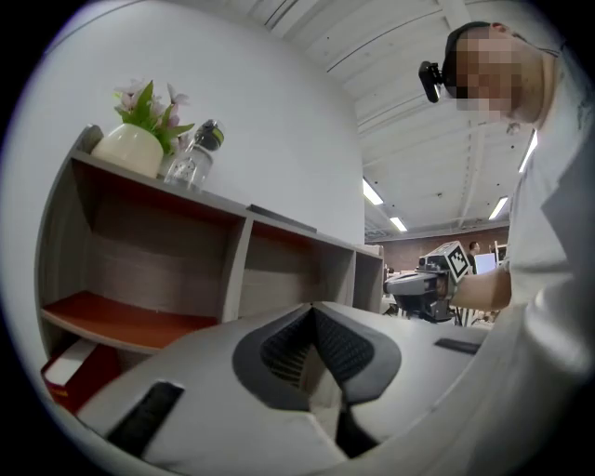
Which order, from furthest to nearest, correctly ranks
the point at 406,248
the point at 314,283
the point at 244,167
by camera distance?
the point at 406,248, the point at 314,283, the point at 244,167

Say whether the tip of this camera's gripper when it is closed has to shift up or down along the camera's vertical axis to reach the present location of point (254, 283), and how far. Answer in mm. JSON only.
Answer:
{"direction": "down", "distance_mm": 59}

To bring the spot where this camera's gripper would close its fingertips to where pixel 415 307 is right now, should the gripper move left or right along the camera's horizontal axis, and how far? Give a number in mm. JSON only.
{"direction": "right", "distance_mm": 220}

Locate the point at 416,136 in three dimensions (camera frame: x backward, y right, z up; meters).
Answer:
(-1.299, 1.510, 1.335)

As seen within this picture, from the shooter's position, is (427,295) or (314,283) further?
(314,283)

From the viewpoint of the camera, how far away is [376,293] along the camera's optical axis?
0.53 meters

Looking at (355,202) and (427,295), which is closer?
(427,295)

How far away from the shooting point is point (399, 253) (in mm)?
4353

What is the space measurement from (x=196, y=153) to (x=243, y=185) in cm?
14.1

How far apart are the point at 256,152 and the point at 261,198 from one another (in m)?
0.14

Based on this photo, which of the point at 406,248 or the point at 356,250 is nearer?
the point at 356,250

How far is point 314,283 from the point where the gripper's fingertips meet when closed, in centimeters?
35.5

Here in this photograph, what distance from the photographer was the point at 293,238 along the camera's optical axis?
307mm

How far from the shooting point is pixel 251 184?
1.120 feet

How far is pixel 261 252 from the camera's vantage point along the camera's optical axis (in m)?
0.34

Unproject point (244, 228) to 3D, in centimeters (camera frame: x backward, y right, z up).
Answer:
(-19.6, -8.4, 1.3)

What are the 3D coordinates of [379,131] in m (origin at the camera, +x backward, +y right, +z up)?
(-1.431, 1.017, 1.377)

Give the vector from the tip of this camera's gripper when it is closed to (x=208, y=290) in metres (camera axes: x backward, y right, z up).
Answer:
(-0.137, -0.198, -0.057)

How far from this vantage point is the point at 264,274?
0.34 m

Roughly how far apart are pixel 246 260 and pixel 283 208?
0.590ft

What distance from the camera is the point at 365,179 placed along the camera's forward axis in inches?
83.17

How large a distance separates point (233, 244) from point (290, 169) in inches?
13.06

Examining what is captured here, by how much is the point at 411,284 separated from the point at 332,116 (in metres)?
0.97

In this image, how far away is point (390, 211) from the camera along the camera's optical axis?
11.157 feet

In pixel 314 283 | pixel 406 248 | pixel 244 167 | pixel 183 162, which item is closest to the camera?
pixel 183 162

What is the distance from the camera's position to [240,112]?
12.84 inches

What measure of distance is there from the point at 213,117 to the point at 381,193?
324.5 cm
